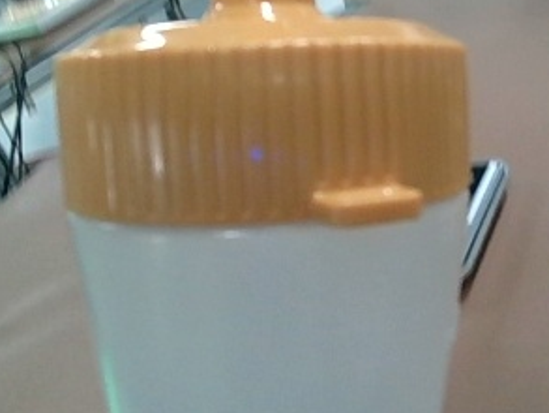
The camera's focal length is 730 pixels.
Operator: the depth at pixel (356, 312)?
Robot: Around 7.2 centimeters.
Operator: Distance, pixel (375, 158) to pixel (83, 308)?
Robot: Around 60.1 centimeters.
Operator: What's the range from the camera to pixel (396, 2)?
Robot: Around 110.2 centimeters.
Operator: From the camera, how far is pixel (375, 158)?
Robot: Around 7.1 centimeters.
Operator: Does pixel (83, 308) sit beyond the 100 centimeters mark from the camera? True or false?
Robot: False.
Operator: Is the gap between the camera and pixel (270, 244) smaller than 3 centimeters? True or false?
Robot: False.
